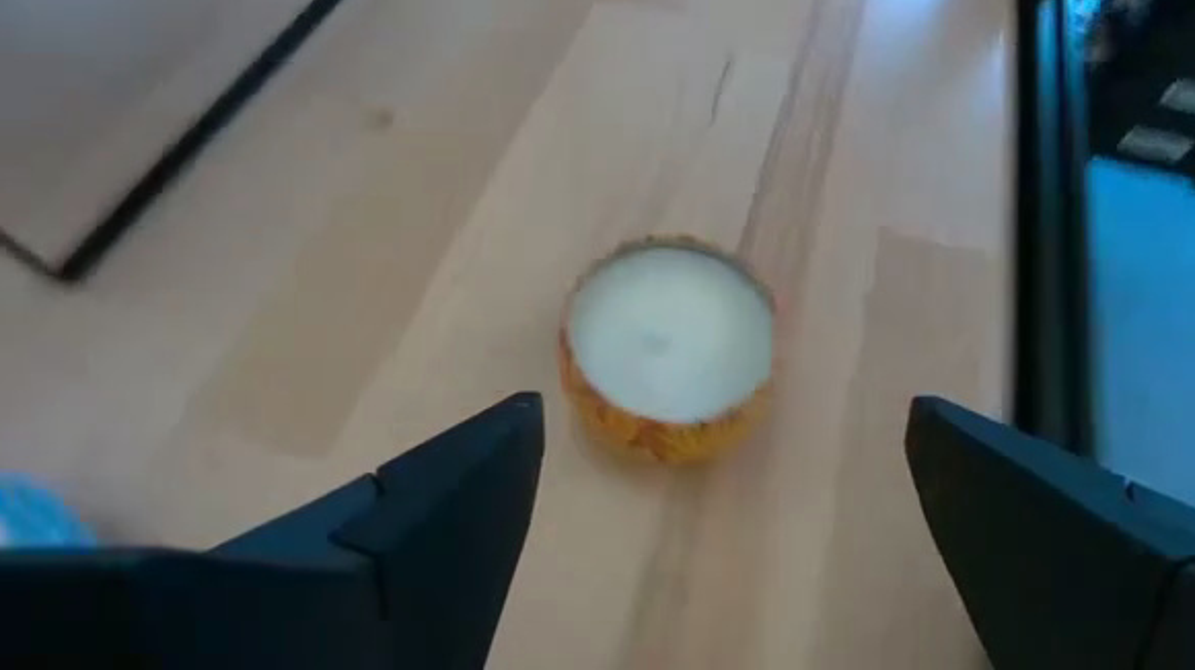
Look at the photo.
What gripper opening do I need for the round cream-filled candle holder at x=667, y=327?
58 mm
